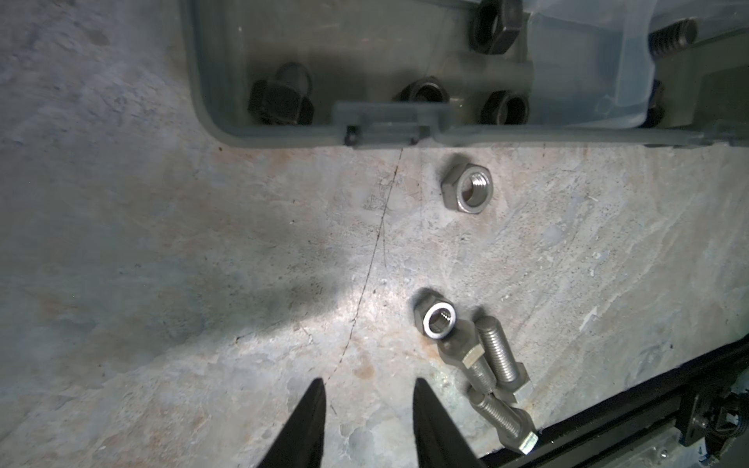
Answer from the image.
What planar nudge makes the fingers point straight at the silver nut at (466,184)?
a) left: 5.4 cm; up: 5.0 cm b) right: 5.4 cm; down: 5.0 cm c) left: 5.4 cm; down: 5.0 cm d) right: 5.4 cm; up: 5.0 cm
d
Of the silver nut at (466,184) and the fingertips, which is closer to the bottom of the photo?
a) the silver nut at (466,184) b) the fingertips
b
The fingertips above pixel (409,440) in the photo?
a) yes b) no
a
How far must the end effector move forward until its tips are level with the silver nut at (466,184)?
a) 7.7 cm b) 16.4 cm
a
